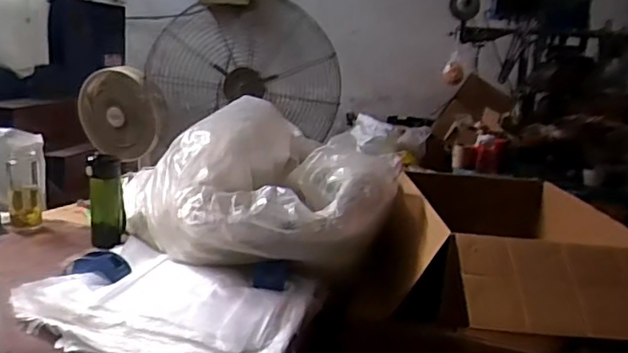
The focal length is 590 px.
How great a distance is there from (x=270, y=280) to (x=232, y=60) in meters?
1.142

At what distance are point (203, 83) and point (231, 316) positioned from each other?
4.241 ft

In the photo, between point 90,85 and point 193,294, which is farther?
point 90,85

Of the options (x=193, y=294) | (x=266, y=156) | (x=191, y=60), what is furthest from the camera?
(x=191, y=60)

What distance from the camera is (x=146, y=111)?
2170mm

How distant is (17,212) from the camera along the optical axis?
1.389m

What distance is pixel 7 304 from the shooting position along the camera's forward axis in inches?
38.83

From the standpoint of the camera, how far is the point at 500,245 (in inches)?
48.10

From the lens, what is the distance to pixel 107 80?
217.3 cm

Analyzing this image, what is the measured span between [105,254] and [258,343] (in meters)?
0.427

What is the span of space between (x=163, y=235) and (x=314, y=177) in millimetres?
383

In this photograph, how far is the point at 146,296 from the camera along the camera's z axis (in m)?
1.052

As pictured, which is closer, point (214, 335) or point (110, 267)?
point (214, 335)

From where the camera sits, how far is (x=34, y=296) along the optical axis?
98.4cm

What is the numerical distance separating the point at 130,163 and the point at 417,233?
122.7cm

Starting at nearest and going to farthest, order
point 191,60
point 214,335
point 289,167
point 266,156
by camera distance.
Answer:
1. point 214,335
2. point 266,156
3. point 289,167
4. point 191,60

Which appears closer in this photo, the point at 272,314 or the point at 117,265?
the point at 272,314

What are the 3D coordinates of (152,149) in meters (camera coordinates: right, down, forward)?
(-0.598, -0.100, 2.183)

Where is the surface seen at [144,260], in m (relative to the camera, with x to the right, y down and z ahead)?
(-0.356, 0.177, 1.242)

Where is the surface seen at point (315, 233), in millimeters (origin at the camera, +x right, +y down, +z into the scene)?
(3, 115, 1187)

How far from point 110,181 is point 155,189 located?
14.3 cm

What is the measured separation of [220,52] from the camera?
2.136 metres

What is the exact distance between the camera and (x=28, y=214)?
1393 mm
